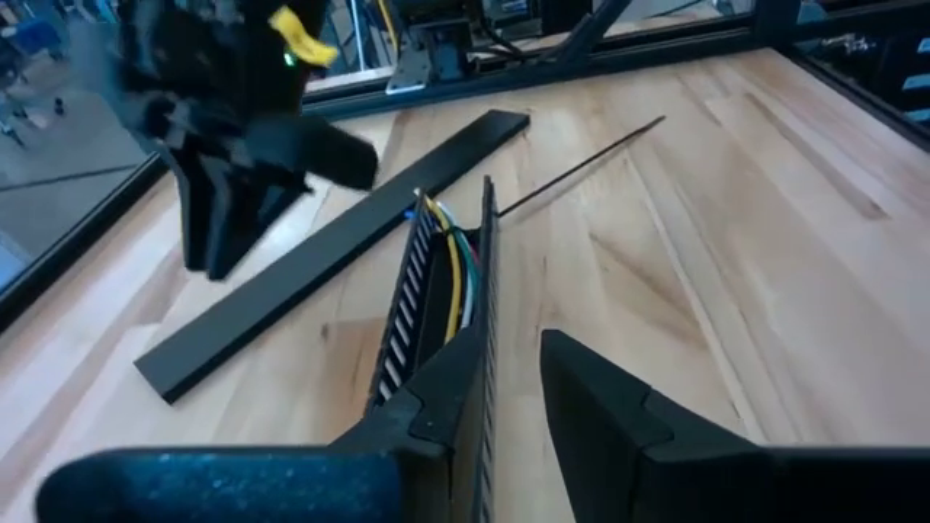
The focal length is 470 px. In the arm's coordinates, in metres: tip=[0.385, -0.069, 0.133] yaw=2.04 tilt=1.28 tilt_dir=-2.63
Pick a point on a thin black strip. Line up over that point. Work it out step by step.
Thin black strip: at (583, 164)
Going straight down, the gripper lands: below the picture
Error right in the picture: about 0.071 m
Error up in the picture: about 0.299 m
Picture right, in the arm's axes = (cos(yaw), sin(yaw)) = (cos(2.04), sin(2.04)) = (-0.452, 0.892)
Picture up, in the arm's axes = (-sin(yaw), cos(yaw)) = (-0.892, -0.452)
Move = error right * picture right + error up * picture up = 0.071 * (-0.452, 0.892) + 0.299 * (-0.892, -0.452) = (-0.299, -0.072) m
Target = tip + move = (0.385, -0.069) + (-0.299, -0.072) = (0.086, -0.141) m
Distance to move = sqrt((-0.299)^2 + (-0.072)^2) = 0.308 m
Lined up already (within 0.02 m)? 0.308 >= 0.02, so no
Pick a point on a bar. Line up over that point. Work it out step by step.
Bar: at (334, 249)
Going straight down, the gripper lands: below the picture
Error right in the picture: about -0.137 m
Error up in the picture: about 0.231 m
Picture right, in the arm's axes = (cos(yaw), sin(yaw)) = (cos(2.04), sin(2.04)) = (-0.452, 0.892)
Picture up, in the arm's axes = (-sin(yaw), cos(yaw)) = (-0.892, -0.452)
Move = error right * picture right + error up * picture up = -0.137 * (-0.452, 0.892) + 0.231 * (-0.892, -0.452) = (-0.144, -0.227) m
Target = tip + move = (0.385, -0.069) + (-0.144, -0.227) = (0.241, -0.296) m
Distance to move = sqrt((-0.144)^2 + (-0.227)^2) = 0.269 m
Lined up already (within 0.02 m)? 0.269 >= 0.02, so no
